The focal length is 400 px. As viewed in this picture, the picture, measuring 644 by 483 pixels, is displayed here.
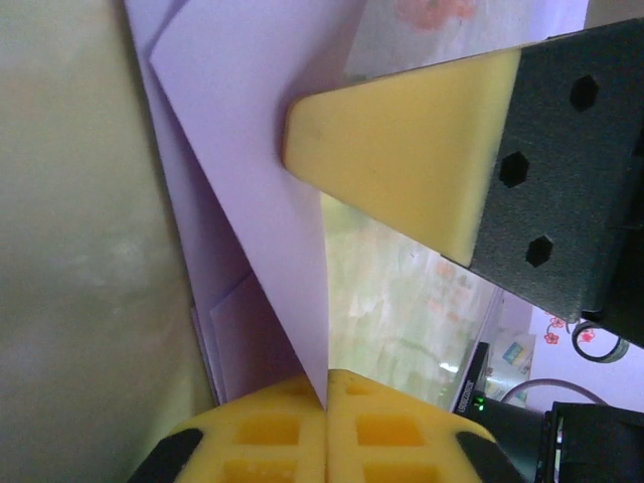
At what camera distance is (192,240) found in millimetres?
67

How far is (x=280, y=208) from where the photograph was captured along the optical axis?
3.14 inches

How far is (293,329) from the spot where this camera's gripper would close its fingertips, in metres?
0.02

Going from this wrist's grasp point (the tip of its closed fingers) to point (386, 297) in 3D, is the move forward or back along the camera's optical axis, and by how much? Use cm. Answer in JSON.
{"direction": "forward", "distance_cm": 6.0}

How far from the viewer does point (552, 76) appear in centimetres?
6.3

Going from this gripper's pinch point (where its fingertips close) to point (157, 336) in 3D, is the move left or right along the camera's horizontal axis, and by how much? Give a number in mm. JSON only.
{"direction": "left", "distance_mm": 28}

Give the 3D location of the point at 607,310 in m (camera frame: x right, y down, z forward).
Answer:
(0.067, 0.016, 0.092)

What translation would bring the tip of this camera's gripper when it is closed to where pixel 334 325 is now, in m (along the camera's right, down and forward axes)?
(0.003, -0.005, 0.023)

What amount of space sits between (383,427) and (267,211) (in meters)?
0.04

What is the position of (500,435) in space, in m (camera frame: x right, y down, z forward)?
(0.150, 0.163, 0.329)

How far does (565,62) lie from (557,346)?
0.68 m

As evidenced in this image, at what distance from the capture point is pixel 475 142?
0.06 meters

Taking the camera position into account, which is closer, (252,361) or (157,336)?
(157,336)

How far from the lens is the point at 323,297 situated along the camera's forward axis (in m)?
0.09

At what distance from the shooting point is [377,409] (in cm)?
7.1

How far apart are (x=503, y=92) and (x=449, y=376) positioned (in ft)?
0.93

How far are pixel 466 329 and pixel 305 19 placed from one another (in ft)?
1.04

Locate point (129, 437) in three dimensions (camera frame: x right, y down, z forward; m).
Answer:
(-0.030, 0.031, 0.061)

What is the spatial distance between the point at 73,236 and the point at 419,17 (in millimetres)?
144

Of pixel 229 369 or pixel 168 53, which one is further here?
pixel 229 369

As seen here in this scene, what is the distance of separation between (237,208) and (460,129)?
1.55 inches

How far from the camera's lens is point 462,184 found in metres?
0.07

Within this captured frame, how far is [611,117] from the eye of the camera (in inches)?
2.67

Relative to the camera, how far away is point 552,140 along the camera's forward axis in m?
0.07

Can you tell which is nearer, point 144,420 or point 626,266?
point 144,420
